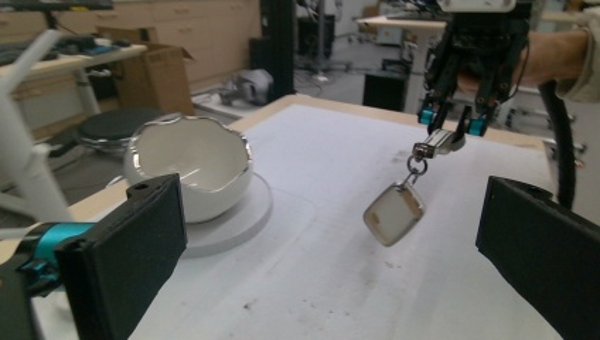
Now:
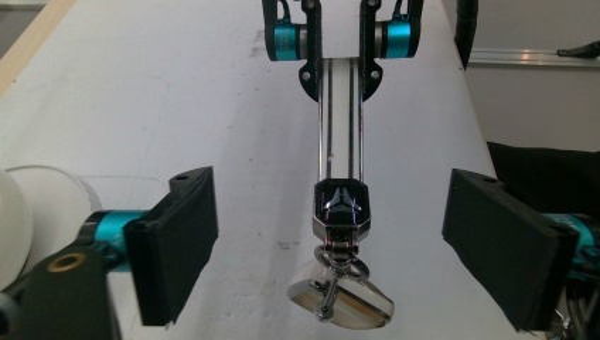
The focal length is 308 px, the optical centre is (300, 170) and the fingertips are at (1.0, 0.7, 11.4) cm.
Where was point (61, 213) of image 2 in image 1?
[253, 197]
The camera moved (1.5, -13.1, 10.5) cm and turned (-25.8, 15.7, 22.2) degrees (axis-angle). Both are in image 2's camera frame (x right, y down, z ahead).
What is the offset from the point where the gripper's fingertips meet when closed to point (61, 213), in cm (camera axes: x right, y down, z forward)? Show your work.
Match in image 1: (253, 197)
Lens distortion: small
Corrected for the turn = (253, 197) rotated by (25.8, -15.7, -22.2) degrees = (143, 89)
Disparity in y = 89 - 213 = -124 px
Pixels from centre = 89 - 170 = -81 px
Depth = (focal length * move down - pixels from centre * move ahead) / disparity = (308 * (-13.1) - (-81) * 10.5) / (-124) = (-4034.8 - (-850.5)) / (-124) = -3184.3 / (-124) = 25.7 cm
Right of the camera ≈ -20.2 cm
Down from the camera ≈ 3.6 cm
Offset = (right, down, depth) - fingertips = (-20.2, 3.6, 25.7) - (1.0, 0.7, 11.4) = (-21.2, 2.9, 14.3) cm
Between the fingers? no
